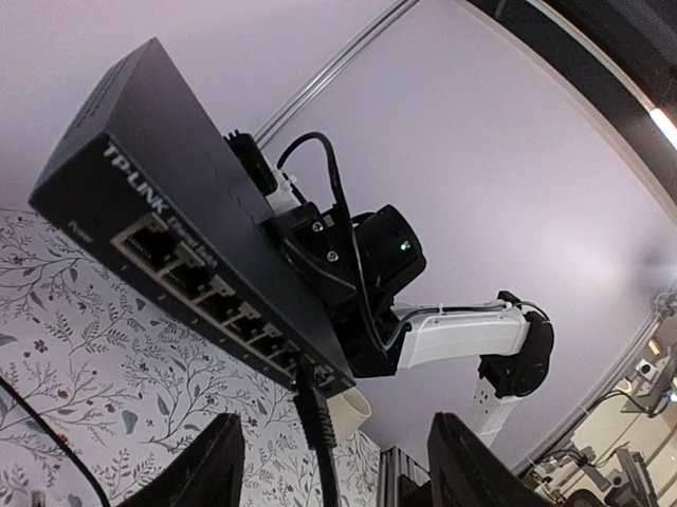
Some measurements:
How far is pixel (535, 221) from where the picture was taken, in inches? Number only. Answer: 29.1
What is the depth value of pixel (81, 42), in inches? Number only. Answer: 12.0
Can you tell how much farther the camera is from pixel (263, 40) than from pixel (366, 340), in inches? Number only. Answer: 10.0
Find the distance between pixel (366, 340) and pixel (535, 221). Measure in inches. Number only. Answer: 24.5
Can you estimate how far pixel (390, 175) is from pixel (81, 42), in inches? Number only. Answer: 25.7
